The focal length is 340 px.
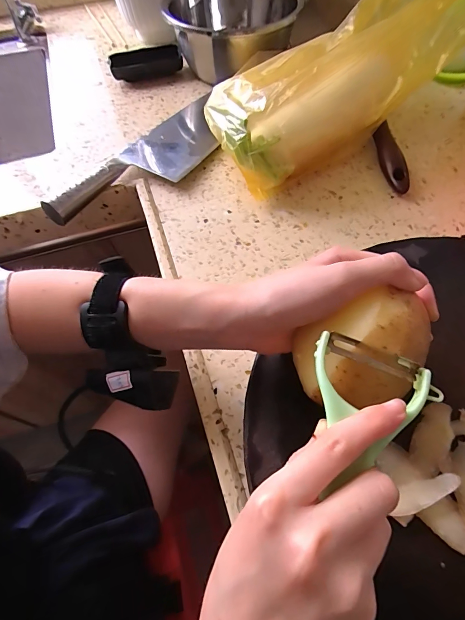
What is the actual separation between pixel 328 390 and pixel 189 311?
95 millimetres

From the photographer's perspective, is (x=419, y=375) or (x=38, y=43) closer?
(x=419, y=375)

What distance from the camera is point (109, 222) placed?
454mm

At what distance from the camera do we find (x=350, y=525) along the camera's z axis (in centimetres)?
13.6

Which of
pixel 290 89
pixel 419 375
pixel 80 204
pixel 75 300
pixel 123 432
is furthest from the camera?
pixel 123 432

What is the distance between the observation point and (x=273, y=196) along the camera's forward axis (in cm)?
39.6

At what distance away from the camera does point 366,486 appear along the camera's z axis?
0.472ft

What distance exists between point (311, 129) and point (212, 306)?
27.4 centimetres

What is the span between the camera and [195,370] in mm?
292

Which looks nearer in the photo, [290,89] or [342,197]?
[290,89]

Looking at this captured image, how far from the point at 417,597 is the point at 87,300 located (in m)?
0.263

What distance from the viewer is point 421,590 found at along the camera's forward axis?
7.18 inches

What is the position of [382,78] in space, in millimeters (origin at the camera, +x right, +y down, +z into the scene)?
(166, -255, 374)

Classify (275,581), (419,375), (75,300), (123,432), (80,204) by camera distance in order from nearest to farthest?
(275,581) → (419,375) → (75,300) → (80,204) → (123,432)

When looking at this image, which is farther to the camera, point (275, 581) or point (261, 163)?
point (261, 163)

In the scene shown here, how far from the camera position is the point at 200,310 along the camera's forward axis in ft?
0.694

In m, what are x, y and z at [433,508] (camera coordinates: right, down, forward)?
(0.117, 0.115, 0.197)

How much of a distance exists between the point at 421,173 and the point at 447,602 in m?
0.409

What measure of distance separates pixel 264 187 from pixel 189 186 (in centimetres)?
9.7

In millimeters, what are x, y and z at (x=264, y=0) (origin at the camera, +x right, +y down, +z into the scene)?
(49, -455, 503)

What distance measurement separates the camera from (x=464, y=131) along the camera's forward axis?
0.453 m

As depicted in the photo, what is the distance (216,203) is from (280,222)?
0.080 m

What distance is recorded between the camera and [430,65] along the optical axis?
1.251 feet
